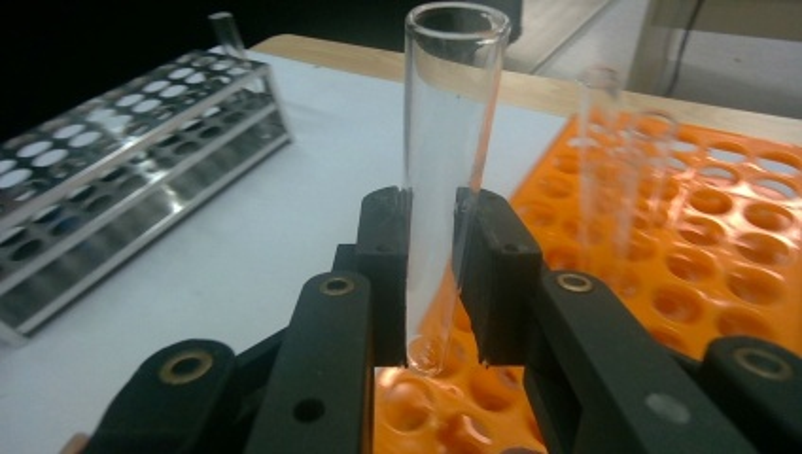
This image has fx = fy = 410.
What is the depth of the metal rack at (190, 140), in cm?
31.0
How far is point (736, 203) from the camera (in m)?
0.193
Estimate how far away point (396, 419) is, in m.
0.146
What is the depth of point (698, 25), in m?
1.167
